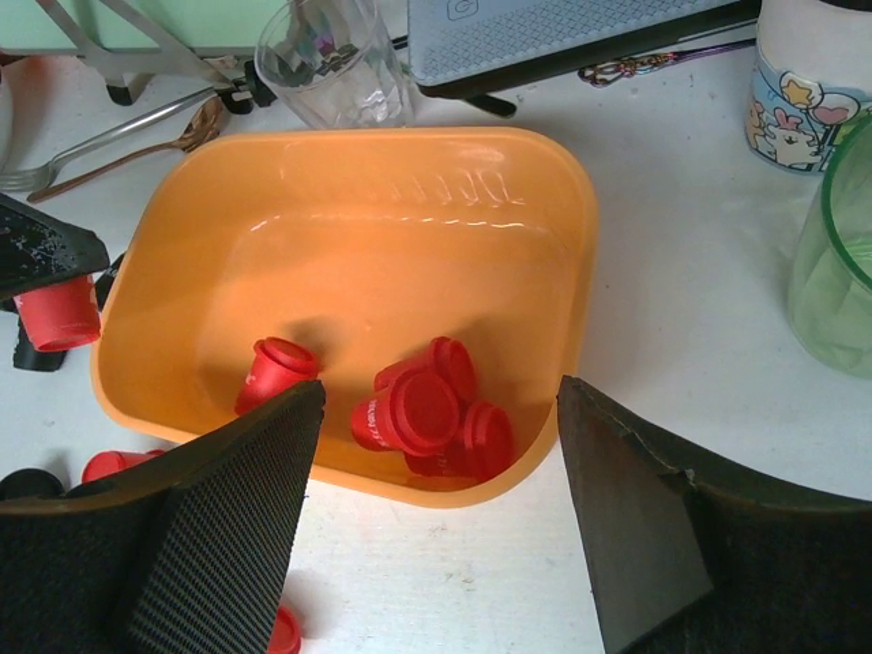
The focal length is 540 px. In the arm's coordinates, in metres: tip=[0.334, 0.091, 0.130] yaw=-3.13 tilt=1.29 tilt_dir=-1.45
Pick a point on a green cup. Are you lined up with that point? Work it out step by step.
Green cup: pixel (831, 279)
Where the gripper would land if lowered vertically: (502, 451)
Error right in the image: about 0.120 m
Error up in the image: about 0.039 m
Image right, in the arm's axes = (cos(yaw), sin(yaw)) = (cos(-3.13), sin(-3.13)) = (-1.000, -0.012)
Image up, in the arm's axes = (-sin(yaw), cos(yaw)) = (0.012, -1.000)
Move = error right * image right + error up * image up = 0.120 * (-1.000, -0.012) + 0.039 * (0.012, -1.000) = (-0.120, -0.040) m
New position = tip + move = (0.334, 0.091) + (-0.120, -0.040) = (0.214, 0.051) m
Length of the move = sqrt((-0.120)^2 + (-0.040)^2) = 0.126 m
Lined up (within 0.02 m)? 0.126 >= 0.02, so no
